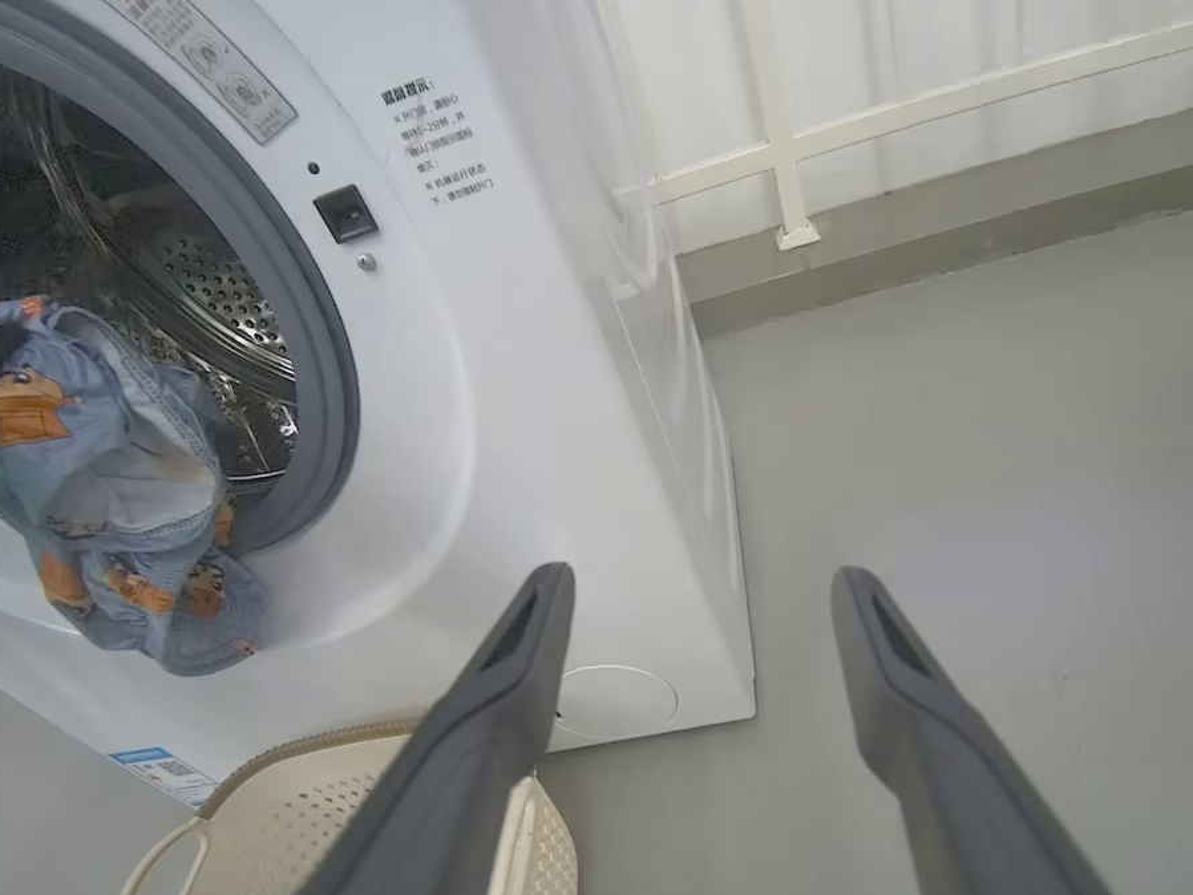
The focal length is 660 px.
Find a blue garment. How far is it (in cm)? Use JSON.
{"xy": [97, 453], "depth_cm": 31.4}
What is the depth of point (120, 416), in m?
0.317
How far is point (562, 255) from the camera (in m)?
0.288
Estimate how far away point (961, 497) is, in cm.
64.8
